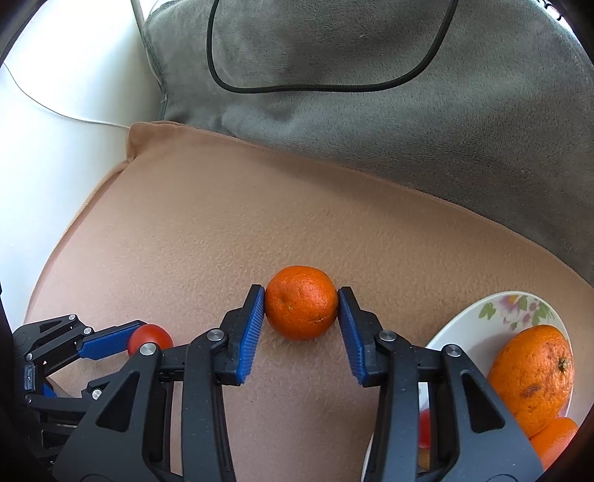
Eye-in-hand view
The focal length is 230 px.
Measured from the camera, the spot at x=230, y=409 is 0.10 metres away.
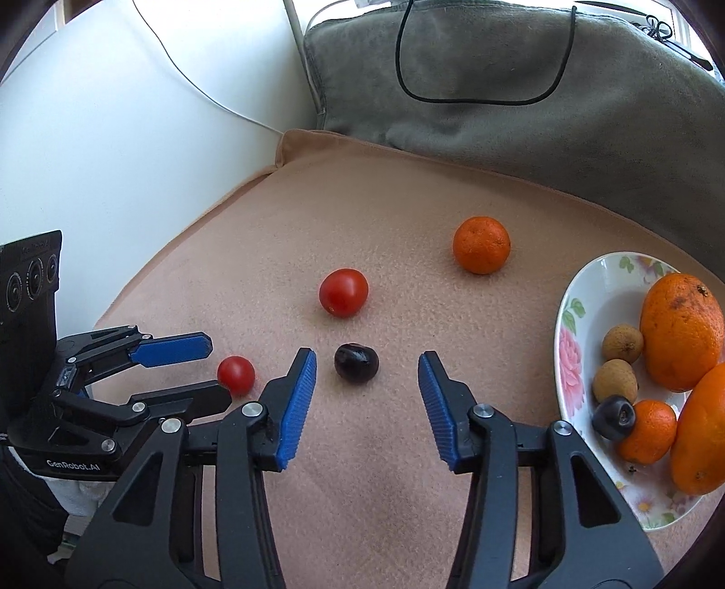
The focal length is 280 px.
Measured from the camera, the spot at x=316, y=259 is 0.23 metres away.
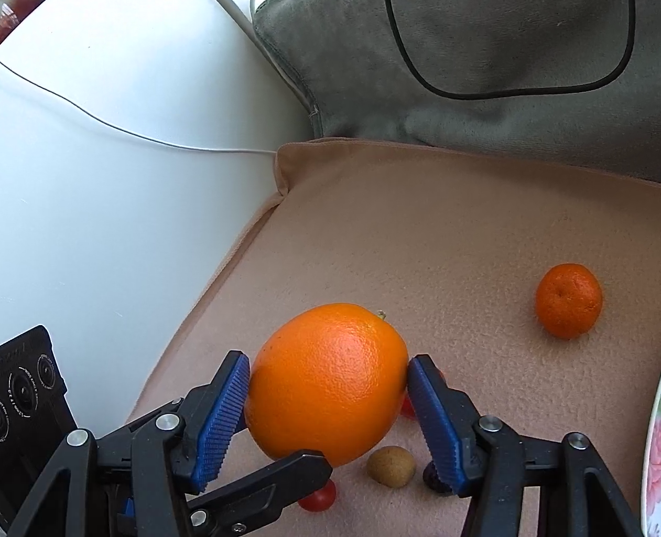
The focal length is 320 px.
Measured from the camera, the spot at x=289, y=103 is 0.35 metres away.
